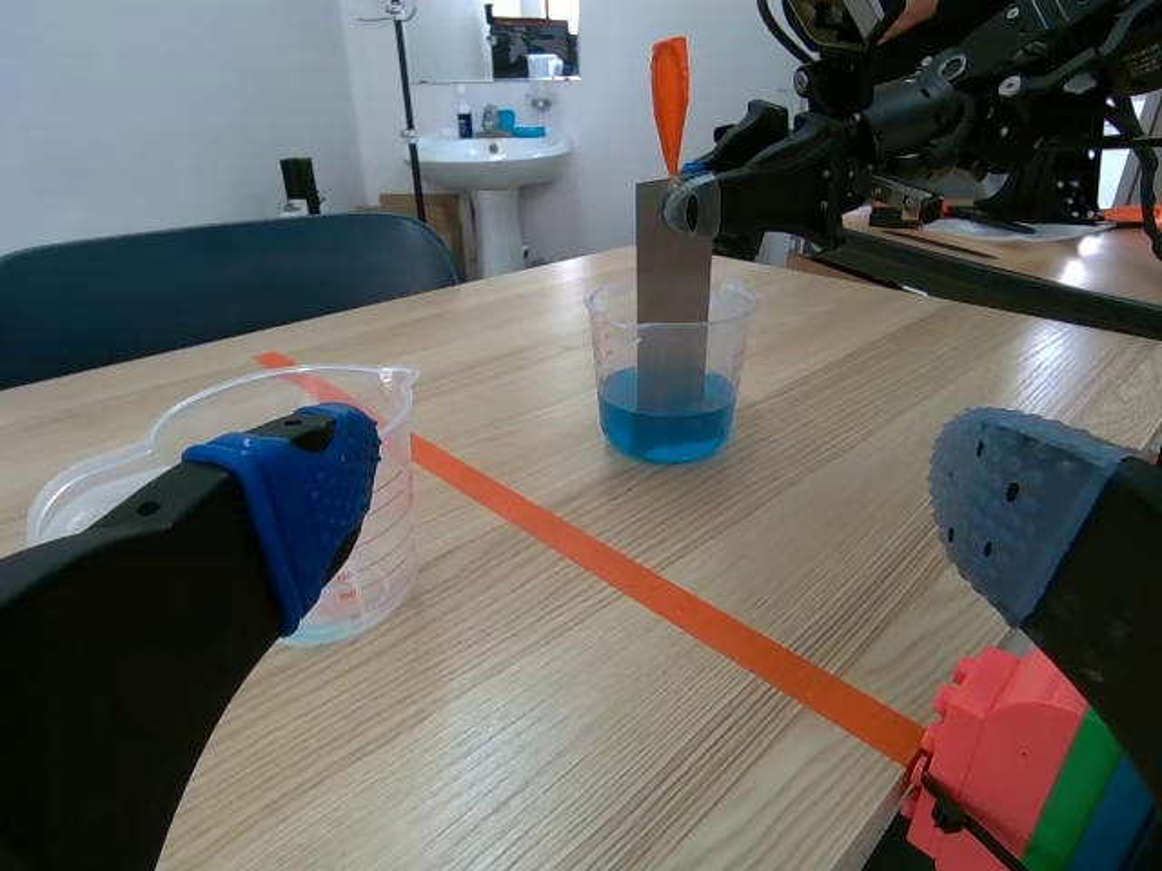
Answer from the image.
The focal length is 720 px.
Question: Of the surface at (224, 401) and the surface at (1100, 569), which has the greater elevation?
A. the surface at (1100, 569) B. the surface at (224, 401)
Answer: A.

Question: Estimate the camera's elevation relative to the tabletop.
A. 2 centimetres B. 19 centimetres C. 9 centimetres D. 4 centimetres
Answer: B.

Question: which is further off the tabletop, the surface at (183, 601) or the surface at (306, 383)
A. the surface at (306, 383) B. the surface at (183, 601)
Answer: B.

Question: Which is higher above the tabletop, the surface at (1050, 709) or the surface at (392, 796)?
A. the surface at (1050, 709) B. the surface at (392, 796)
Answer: A.

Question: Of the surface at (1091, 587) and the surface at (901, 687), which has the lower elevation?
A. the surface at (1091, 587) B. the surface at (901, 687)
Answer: B.

